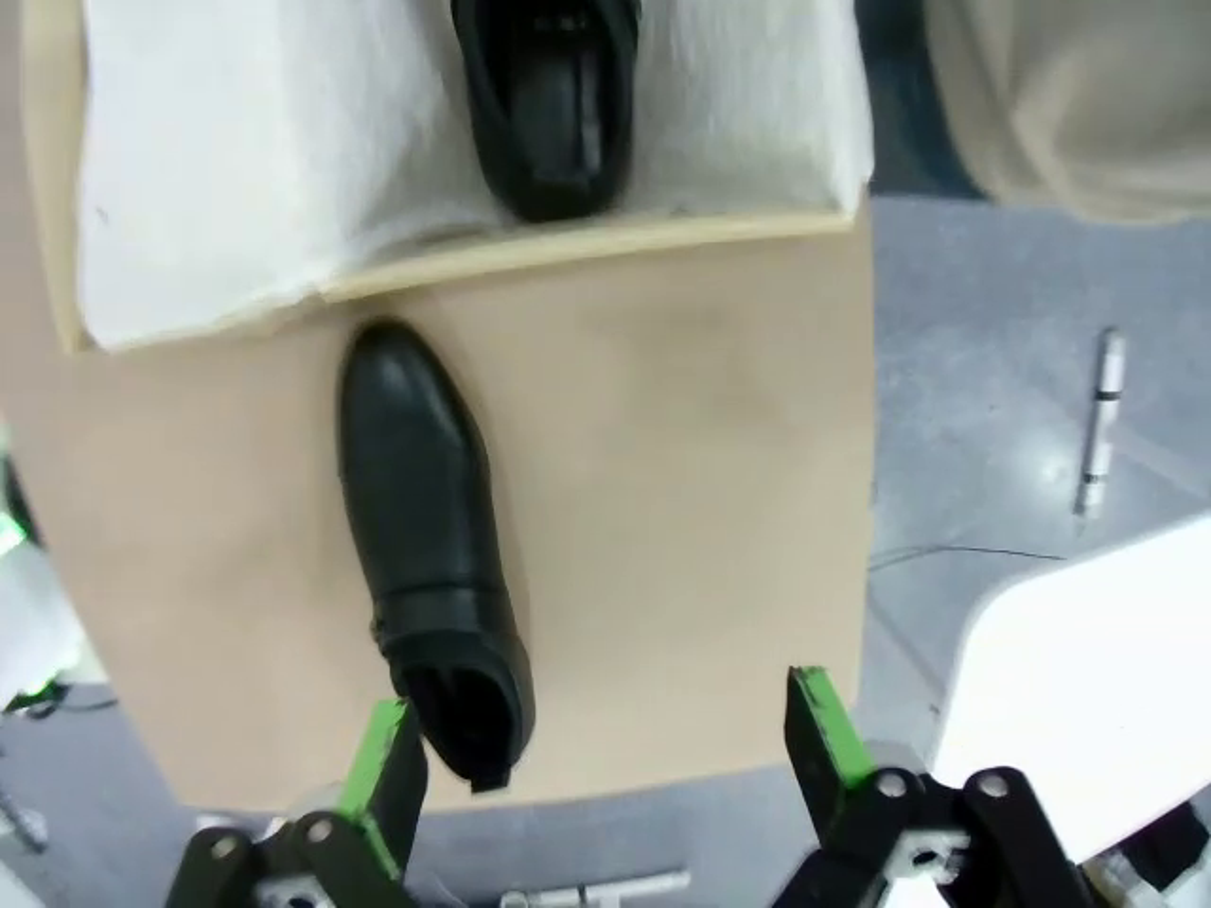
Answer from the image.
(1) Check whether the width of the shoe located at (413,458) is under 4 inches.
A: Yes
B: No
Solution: A
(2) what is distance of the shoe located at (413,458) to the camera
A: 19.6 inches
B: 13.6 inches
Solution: B
